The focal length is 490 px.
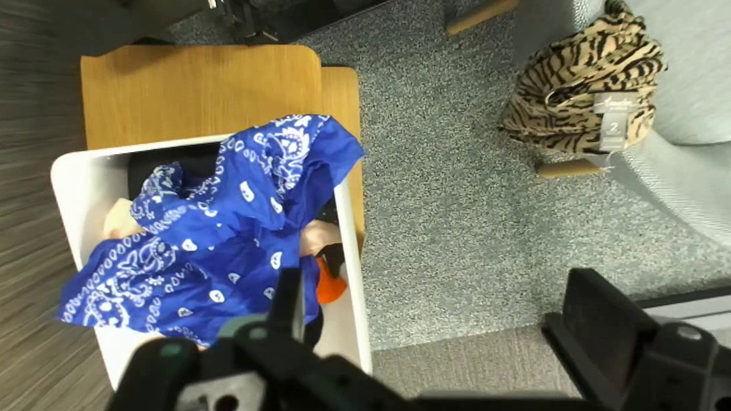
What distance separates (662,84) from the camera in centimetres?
77.0

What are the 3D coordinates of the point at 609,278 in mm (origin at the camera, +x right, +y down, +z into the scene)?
(647, 194, 1324)

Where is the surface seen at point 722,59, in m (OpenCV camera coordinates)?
(0.526, -0.215, 0.751)

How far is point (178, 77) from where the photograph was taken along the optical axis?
1.992 feet

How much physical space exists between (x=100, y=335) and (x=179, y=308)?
4.33 inches

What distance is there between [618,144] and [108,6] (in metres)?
0.52

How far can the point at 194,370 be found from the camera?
0.10 meters

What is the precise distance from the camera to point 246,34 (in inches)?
21.64

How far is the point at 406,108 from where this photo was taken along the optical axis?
1.27 meters

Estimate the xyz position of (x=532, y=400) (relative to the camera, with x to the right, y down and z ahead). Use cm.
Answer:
(3.3, 3.8, 9.6)

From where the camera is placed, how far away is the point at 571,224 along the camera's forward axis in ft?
4.27

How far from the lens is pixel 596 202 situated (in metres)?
1.29

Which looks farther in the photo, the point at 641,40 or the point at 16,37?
the point at 16,37

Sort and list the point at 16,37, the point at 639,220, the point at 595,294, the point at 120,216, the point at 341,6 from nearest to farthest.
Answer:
1. the point at 595,294
2. the point at 120,216
3. the point at 16,37
4. the point at 341,6
5. the point at 639,220

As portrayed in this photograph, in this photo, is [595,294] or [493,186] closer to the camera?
[595,294]

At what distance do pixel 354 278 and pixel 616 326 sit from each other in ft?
1.21

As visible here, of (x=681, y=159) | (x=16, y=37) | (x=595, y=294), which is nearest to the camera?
(x=595, y=294)

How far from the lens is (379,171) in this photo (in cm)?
131.2

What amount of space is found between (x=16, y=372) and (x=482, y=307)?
3.565ft

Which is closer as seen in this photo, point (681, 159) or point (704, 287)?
point (681, 159)

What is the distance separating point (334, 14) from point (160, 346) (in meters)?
1.17

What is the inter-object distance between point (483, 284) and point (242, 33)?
101.7 cm

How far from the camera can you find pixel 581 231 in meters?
1.30
